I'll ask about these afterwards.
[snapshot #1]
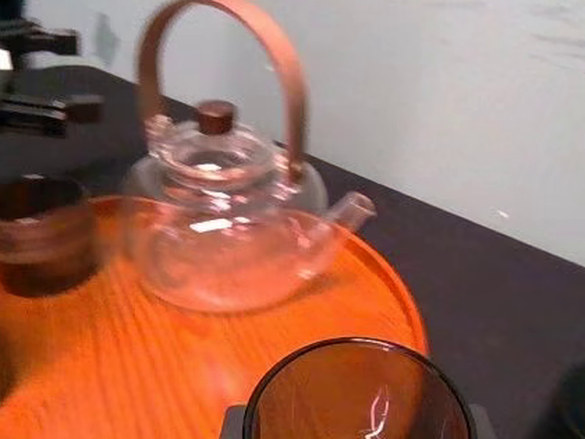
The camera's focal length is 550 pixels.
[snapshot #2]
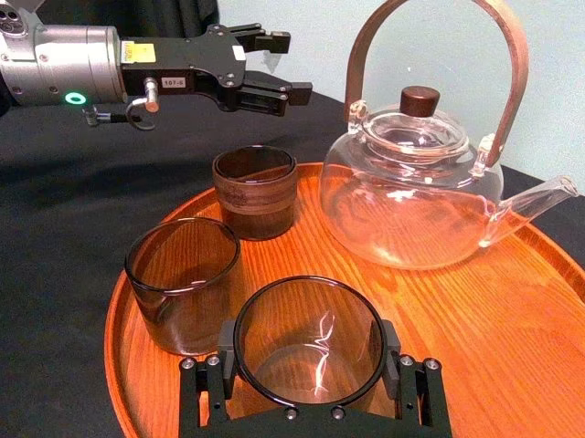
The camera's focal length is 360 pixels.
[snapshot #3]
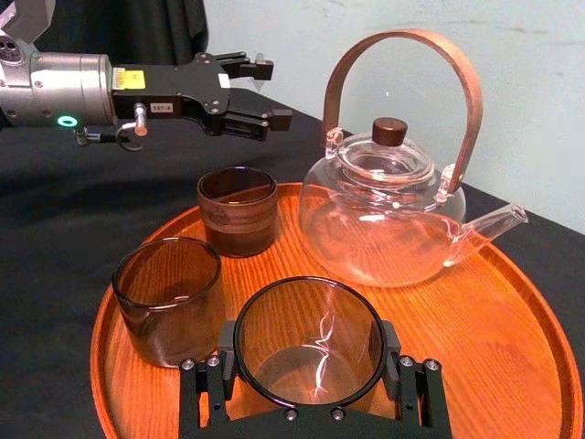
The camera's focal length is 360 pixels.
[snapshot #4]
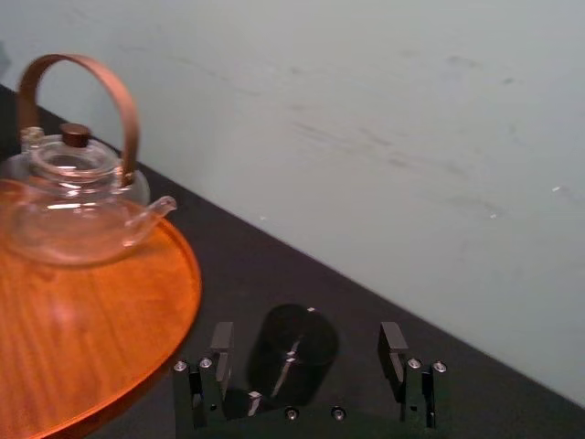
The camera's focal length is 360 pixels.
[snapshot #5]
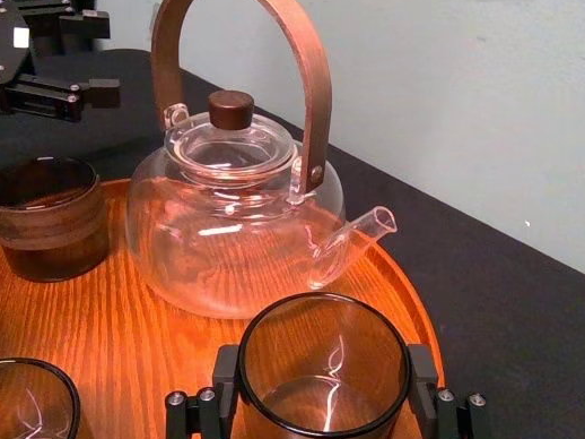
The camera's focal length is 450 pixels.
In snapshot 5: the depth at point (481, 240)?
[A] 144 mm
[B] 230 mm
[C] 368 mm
C
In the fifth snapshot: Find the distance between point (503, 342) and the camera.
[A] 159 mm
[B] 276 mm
B
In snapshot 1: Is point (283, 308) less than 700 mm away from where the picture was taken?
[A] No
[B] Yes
B
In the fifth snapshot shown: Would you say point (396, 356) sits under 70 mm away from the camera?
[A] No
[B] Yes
A
